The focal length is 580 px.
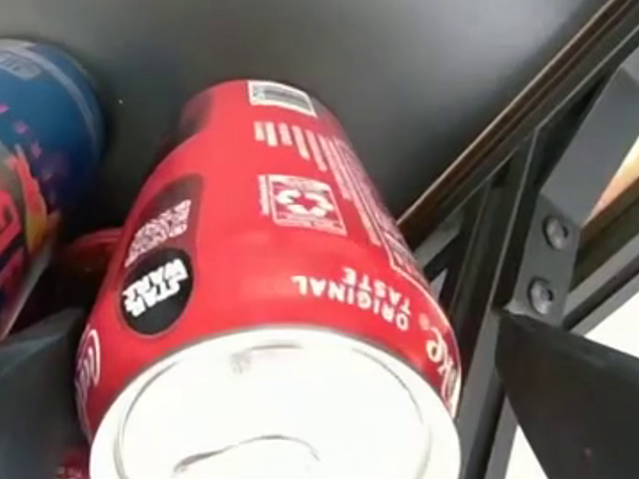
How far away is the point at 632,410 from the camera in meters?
0.081

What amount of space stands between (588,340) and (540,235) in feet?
0.208

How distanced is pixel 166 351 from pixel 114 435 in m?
0.015

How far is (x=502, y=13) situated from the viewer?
0.575ft

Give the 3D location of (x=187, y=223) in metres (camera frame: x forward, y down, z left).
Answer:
(0.091, -0.003, 0.021)

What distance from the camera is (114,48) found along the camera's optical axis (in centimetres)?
16.5

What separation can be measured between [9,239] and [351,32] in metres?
0.116

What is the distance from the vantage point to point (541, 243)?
157 millimetres

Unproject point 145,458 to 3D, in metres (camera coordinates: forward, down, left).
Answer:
(0.079, 0.031, 0.025)

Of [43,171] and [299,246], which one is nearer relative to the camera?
[299,246]

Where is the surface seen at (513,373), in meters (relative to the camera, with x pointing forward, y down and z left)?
(0.107, 0.023, -0.034)

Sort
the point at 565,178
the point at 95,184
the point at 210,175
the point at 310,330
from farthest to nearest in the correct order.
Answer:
the point at 95,184, the point at 565,178, the point at 210,175, the point at 310,330

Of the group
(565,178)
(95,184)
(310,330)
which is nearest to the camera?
(310,330)

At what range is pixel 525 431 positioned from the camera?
0.104 metres

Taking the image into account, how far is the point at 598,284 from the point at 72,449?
0.577 ft

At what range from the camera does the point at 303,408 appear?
0.080 m

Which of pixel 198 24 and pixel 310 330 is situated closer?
pixel 310 330

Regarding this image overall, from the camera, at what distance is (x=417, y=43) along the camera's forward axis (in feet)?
0.578

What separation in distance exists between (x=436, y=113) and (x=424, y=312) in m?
0.114

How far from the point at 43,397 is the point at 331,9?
0.133 meters

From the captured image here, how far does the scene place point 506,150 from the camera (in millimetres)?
181

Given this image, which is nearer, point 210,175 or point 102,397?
point 102,397

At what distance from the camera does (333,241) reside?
86mm
